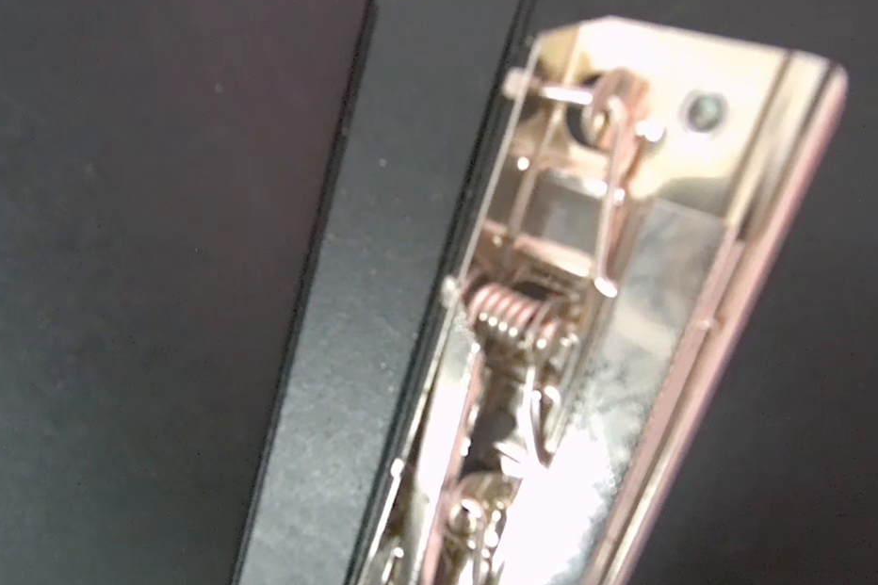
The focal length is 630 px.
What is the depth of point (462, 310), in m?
0.08
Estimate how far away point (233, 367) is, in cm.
9.5
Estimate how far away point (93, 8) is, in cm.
7.5
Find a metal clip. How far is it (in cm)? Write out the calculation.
Location: (665, 130)
Opposite edges: (434, 336), (685, 449)
Apparent size = sqrt((685 - 434)**2 + (449 - 336)**2) = 275 px
Physical size ~ 3.2 cm
Depth = focal length * physical size / apparent size = 630 * 3.2 / 275 = 7.3 cm
